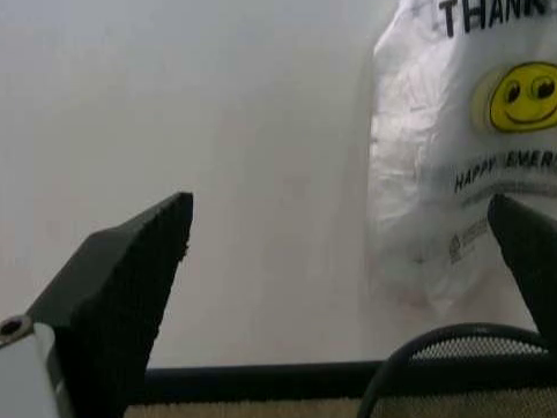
1. Give the depth of the garbage bag located at (518, 133) relative to the camera. In inches, please. Tell me briefly.
Approximately 16.4 inches.
2. Distance of the point at (105, 102) from the lens? In inches, please. Answer in a sentence.
Its depth is about 17.9 inches.
3. How far into the scene is the point at (474, 46), counting from the camera? In inches, please. Answer in a sentence.
The camera is 14.5 inches from the point at (474, 46).
4. Tell me the distance between the garbage bag located at (518, 133) and the point at (344, 148). In inches, please. Tell me briefly.
Close to 8.0 inches.
5. What distance is there between the point at (198, 180) and the point at (533, 96)? In inches, please. Tell me briefly.
Looks like 15.9 inches.
6. Guess how far the point at (198, 180) is from the lens. In inches, please. Tell me briefly.
Roughly 18.8 inches.
7. distance from camera to the point at (344, 148)? In inches, please. Answer in a sentence.
The point at (344, 148) sits about 18.0 inches away.
